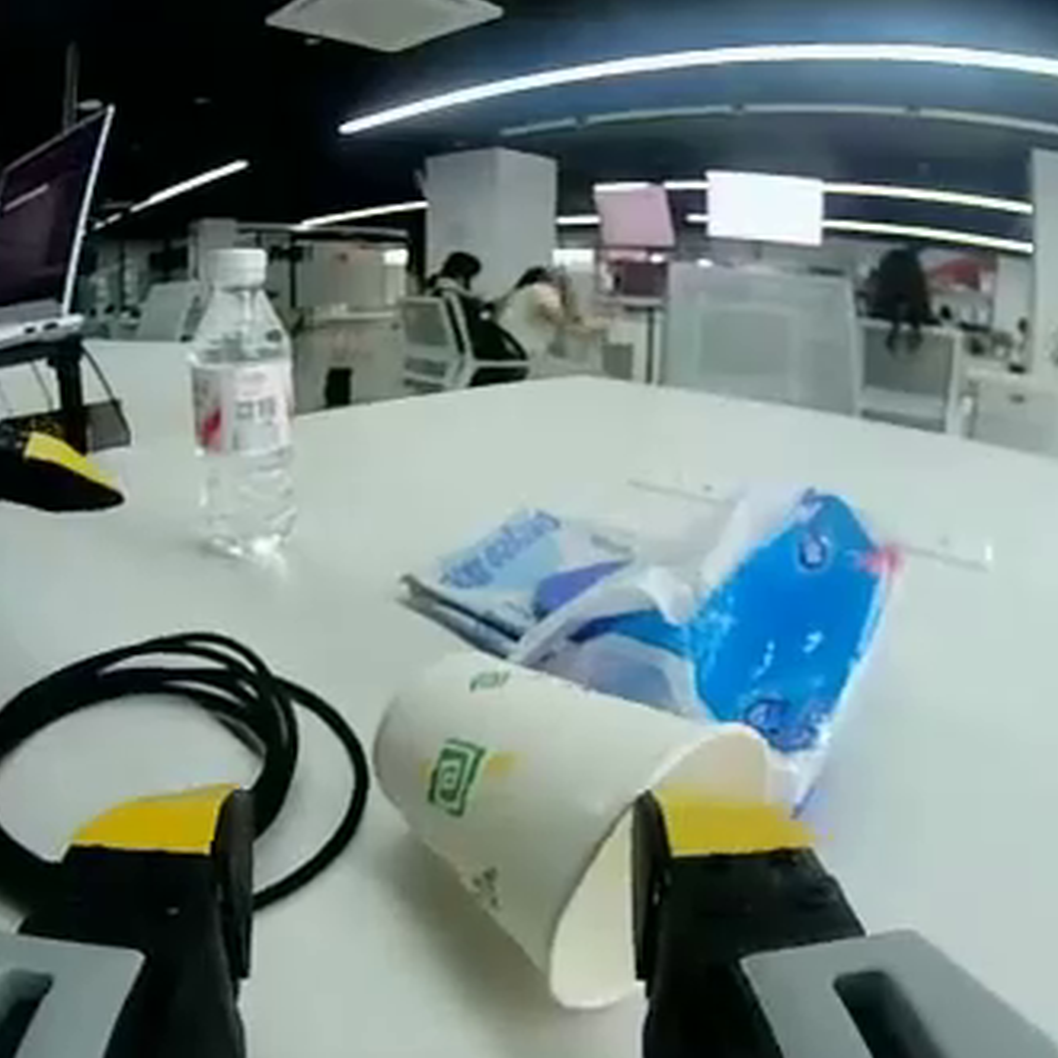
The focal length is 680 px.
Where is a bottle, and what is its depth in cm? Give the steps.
Position in the image: (244, 449)
Endpoints: (193, 402), (292, 400)
Apparent size = √((292 - 193)² + (402 - 400)²) = 99 px
Real size ≈ 5.7 cm
Depth = focal length · real size / apparent size = 680 · 5.7 / 99 = 39.2 cm
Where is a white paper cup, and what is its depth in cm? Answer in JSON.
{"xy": [535, 797], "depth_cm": 11.4}
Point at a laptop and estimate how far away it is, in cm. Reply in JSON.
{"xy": [36, 228], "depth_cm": 67.7}
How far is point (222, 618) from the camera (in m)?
0.315
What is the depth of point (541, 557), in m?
0.355
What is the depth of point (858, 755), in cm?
19.9
